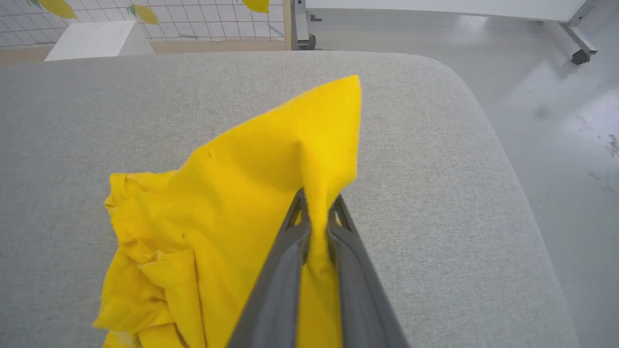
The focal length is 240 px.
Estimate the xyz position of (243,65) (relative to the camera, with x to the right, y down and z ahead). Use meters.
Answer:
(-0.088, -0.148, 0.324)

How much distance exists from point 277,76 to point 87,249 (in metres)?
0.27

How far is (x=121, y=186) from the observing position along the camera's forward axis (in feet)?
0.60

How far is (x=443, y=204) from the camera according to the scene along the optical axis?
243 millimetres

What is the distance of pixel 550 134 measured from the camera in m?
0.76

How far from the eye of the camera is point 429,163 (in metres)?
0.26

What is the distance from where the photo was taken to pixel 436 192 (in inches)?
9.77

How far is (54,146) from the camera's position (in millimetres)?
241

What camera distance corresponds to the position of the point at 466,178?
0.854ft

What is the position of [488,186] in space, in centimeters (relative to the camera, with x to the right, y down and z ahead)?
(19.8, 1.4, 25.9)

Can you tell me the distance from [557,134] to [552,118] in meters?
0.07

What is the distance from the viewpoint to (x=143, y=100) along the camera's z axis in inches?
10.95

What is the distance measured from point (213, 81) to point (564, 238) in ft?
2.99

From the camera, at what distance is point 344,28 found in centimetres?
95.9

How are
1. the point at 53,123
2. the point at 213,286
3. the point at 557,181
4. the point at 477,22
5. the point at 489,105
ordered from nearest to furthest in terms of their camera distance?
the point at 213,286 → the point at 53,123 → the point at 557,181 → the point at 489,105 → the point at 477,22

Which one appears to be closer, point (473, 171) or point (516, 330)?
point (516, 330)

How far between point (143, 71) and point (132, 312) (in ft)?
0.97

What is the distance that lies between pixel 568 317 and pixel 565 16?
1348 mm

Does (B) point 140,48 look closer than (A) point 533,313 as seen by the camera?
No

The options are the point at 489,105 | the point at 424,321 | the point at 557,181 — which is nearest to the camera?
the point at 424,321

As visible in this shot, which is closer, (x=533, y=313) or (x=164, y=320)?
(x=164, y=320)

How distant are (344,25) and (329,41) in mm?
124

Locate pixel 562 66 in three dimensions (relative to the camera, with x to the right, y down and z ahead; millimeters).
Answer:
(1033, -439, 908)
